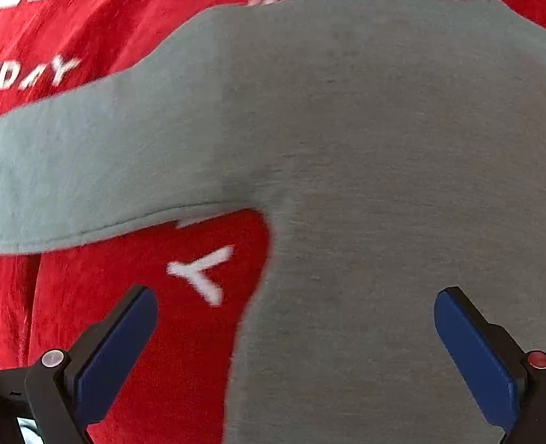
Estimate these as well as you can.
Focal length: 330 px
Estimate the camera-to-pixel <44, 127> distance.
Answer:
19.6 cm
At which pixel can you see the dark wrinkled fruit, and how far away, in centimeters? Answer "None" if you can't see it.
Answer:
None
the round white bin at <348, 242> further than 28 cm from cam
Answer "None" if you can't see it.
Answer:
None
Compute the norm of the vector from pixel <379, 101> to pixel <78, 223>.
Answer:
19.3 cm
